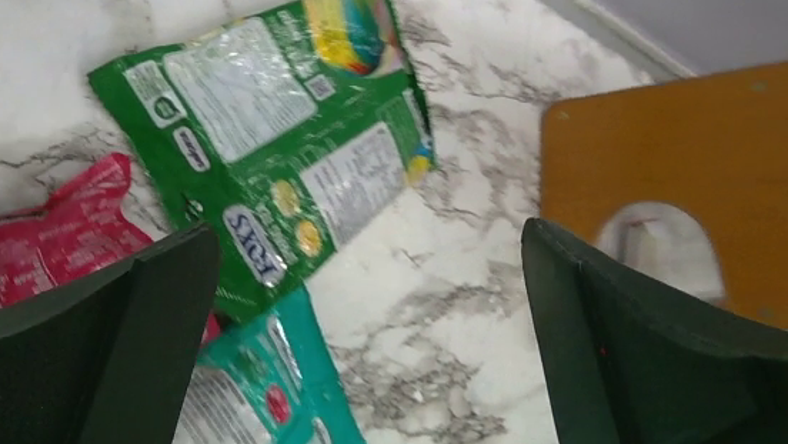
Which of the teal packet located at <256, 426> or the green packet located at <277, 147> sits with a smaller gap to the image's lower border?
the teal packet
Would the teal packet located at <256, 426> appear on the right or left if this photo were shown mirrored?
right
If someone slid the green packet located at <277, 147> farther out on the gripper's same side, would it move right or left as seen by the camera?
left
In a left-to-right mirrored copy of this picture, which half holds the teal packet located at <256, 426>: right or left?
right
